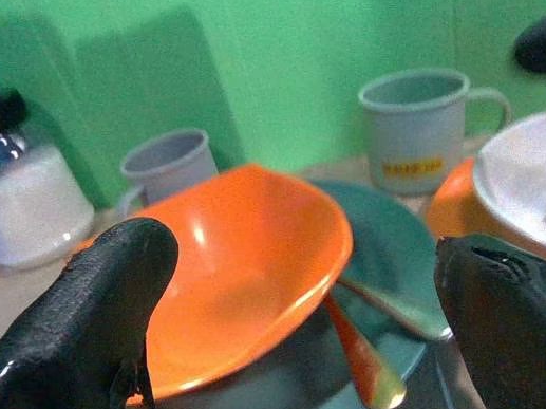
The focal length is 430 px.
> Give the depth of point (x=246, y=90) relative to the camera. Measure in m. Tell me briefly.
Point (x=246, y=90) is at a depth of 0.407 m.
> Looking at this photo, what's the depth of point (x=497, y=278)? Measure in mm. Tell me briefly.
Seen from the camera, point (x=497, y=278) lies at a depth of 77 mm.
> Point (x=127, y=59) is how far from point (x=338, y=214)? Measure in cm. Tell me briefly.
Taking depth into account, point (x=338, y=214) and point (x=127, y=59) are 27.4 cm apart.
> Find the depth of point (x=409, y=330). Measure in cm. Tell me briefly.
The camera is separated from point (x=409, y=330) by 19.9 cm.
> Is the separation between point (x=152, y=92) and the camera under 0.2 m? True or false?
false
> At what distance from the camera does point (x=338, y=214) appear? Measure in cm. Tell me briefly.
Measured from the camera, point (x=338, y=214) is 23.7 cm away.
